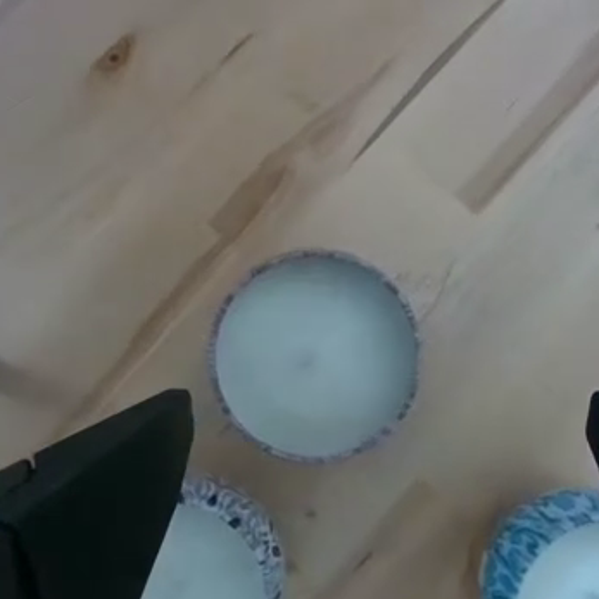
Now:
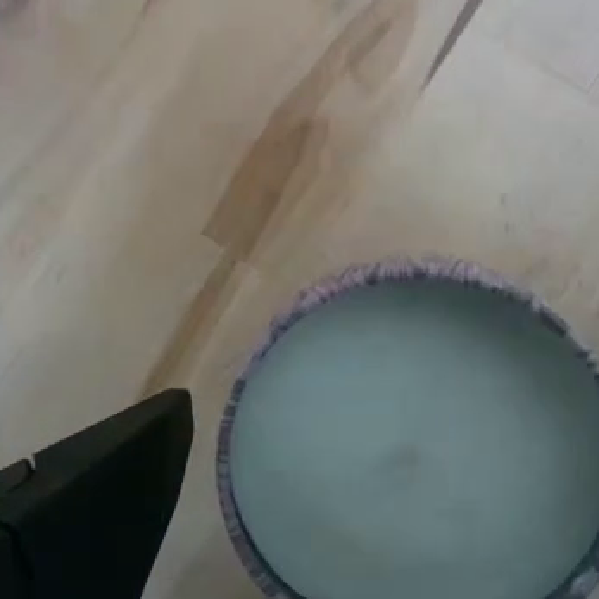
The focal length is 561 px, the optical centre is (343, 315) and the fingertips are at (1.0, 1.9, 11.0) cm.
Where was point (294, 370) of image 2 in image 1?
[257, 300]
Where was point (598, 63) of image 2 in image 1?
[451, 166]
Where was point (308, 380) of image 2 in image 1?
[264, 307]
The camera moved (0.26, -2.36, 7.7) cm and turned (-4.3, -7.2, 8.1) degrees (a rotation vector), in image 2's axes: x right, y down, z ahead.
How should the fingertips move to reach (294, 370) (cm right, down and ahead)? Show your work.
Same point in image 1: (257, 300)
Lens distortion: small
Without the rotation = (257, 300) rotated by (4.3, 7.2, -8.1) degrees = (324, 265)
Parallax in y = 265 - 370 = -105 px
Pixels from centre = 265 - 315 = -50 px
Depth = (focal length · move down - pixels from centre · move ahead) / parallax = (561 · (-2.36) - (-50) · 7.7) / (-105) = (-1323.96 - (-385)) / (-105) = -938.96 / (-105) = 8.9 cm
Right of the camera = (x - centre x) · depth / focal length = (294 - 343) · 8.9 / 561 = -0.8 cm
Down from the camera = (y - centre y) · depth / focal length = (370 - 315) · 8.9 / 561 = 0.9 cm
From the fingertips = (right, down, depth) - fingertips = (-0.8, 0.9, 8.9) - (1.0, 1.9, 11.0) = (-1.8, -1.0, -2.1) cm
Between the fingers? maybe
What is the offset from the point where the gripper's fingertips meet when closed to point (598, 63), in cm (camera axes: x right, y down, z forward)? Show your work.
Same point in image 1: (451, 166)
Lens distortion: small
Without the rotation = (451, 166) rotated by (4.3, 7.2, -8.1) degrees = (503, 95)
Parallax in x = 503 - 598 = -95 px
Pixels from centre = 503 - 343 = 160 px
Depth = (focal length · move right - pixels from centre · move ahead) / parallax = (561 · 0.26 - 160 · 7.7) / (-95) = (145.86 - 1232) / (-95) = -1086.14 / (-95) = 11.4 cm
Right of the camera = (x - centre x) · depth / focal length = (598 - 343) · 11.4 / 561 = 5.2 cm
Down from the camera = (y - centre y) · depth / focal length = (63 - 315) · 11.4 / 561 = -5.1 cm
From the fingertips = (right, down, depth) - fingertips = (5.2, -5.1, 11.4) - (1.0, 1.9, 11.0) = (4.2, -7.0, 0.4) cm
Between the fingers? no
